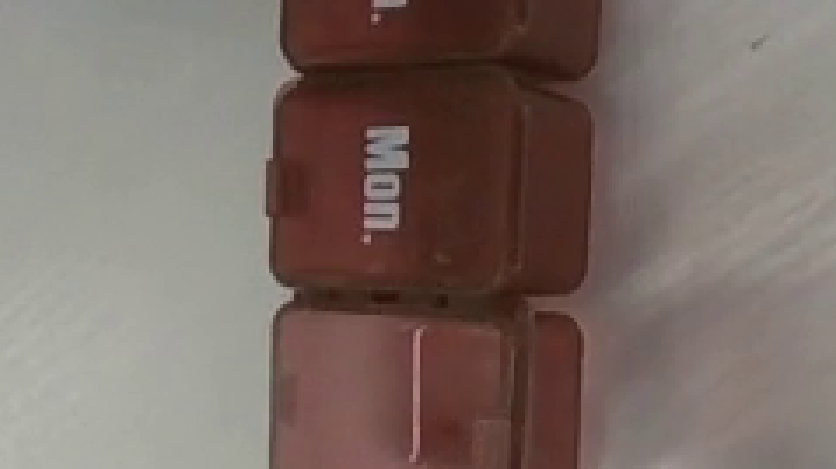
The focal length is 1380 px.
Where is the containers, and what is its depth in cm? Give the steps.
Pixel: (428, 183)
Edges: (271, 185), (589, 185)
Size in the image = 589 - 271 = 318 px
Real size: about 4.1 cm
Depth = focal length * real size / size in the image = 1380 * 4.1 / 318 = 17.8 cm
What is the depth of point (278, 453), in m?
0.18
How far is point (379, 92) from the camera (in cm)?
17.0
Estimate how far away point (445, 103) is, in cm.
16.6
